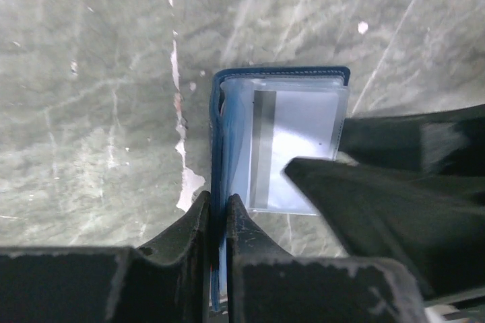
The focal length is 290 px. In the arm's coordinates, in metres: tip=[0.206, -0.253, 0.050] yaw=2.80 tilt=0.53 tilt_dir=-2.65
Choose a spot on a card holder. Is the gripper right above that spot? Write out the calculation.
Card holder: pixel (279, 73)
Where the gripper would land: (199, 158)
Gap right in the image ≈ 0.048 m
Gap up in the image ≈ 0.052 m
Image right, in the arm's axes = (cos(yaw), sin(yaw)) = (cos(2.80), sin(2.80)) = (-0.942, 0.335)
Image up, in the arm's axes = (-sin(yaw), cos(yaw)) = (-0.335, -0.942)
Move = gap right · image right + gap up · image up = 0.048 · (-0.942, 0.335) + 0.052 · (-0.335, -0.942) = (-0.063, -0.033) m
Target = tip + move = (0.206, -0.253) + (-0.063, -0.033) = (0.143, -0.286) m
Distance to move = √((-0.063)² + (-0.033)²) = 0.071 m
Lined up (within 0.02 m)? 0.071 ≥ 0.02, so no
